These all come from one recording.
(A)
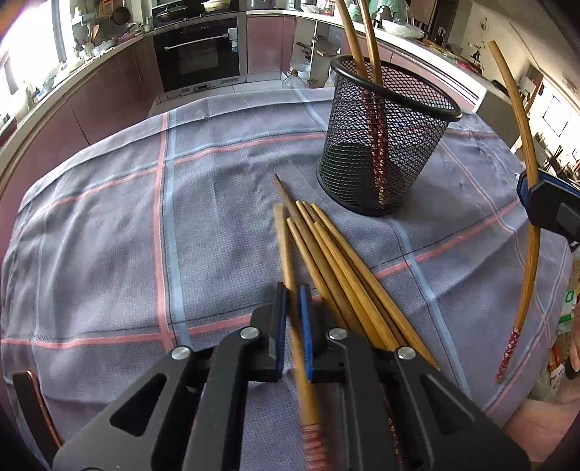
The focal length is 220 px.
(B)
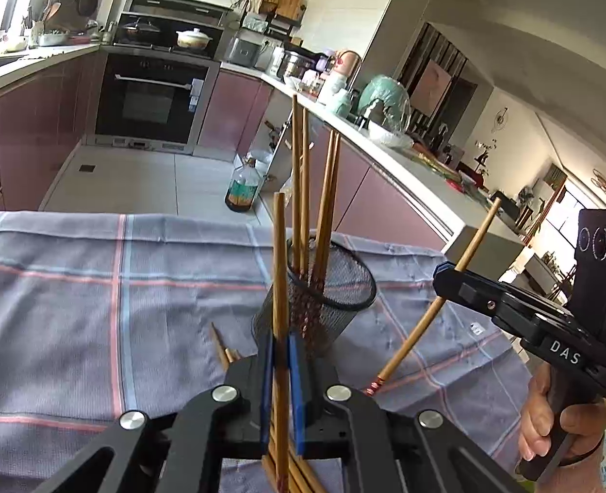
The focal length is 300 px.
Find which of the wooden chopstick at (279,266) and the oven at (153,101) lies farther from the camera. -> The oven.
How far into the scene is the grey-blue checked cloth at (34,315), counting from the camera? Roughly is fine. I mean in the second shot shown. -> Roughly 0.18 meters.
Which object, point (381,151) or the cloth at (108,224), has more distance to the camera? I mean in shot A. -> The cloth at (108,224).
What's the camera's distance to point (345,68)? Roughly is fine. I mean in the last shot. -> Roughly 1.54 meters.
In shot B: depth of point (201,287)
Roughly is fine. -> Roughly 0.30 meters.
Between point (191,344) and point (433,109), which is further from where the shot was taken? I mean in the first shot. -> Point (191,344).
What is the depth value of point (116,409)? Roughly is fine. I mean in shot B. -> Roughly 0.16 meters.
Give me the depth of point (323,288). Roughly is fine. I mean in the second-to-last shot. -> Roughly 0.13 meters.
